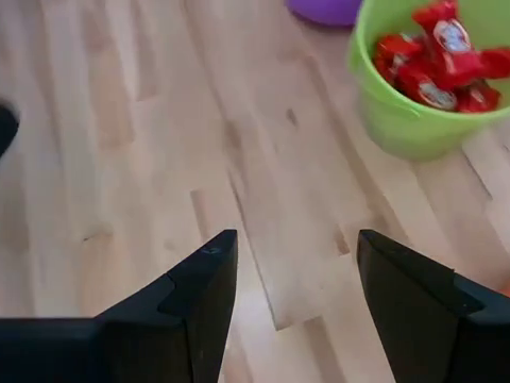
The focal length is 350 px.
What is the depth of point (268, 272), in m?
0.327
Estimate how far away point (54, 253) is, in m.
0.354
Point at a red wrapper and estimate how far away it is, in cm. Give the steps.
Location: (503, 60)
Opposite edges: (504, 47), (504, 78)
Span in pixels = 78 − 47 = 31 px
Physical span ≈ 2.4 cm
Depth = focal length × physical span ÷ span in pixels = 350 × 2.4 ÷ 31 = 27.1 cm
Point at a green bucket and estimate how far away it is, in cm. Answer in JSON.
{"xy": [415, 131], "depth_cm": 27.2}
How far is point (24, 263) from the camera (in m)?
0.354
